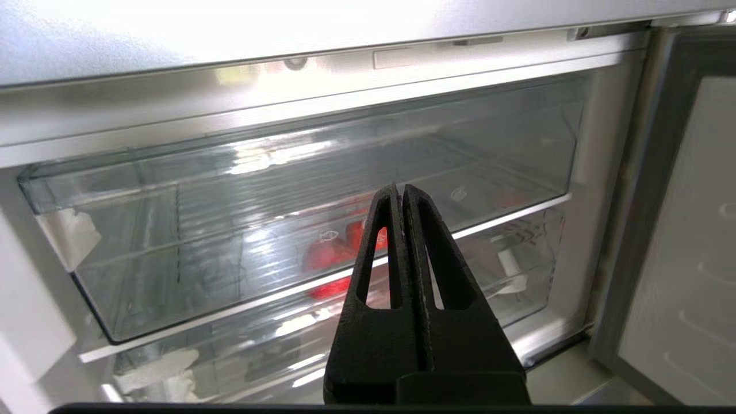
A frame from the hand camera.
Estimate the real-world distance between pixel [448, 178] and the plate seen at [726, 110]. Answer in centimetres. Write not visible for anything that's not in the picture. not visible
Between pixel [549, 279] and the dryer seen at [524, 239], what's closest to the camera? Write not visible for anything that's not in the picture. not visible
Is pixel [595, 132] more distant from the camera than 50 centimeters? No
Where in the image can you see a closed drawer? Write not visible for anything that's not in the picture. [173, 264]
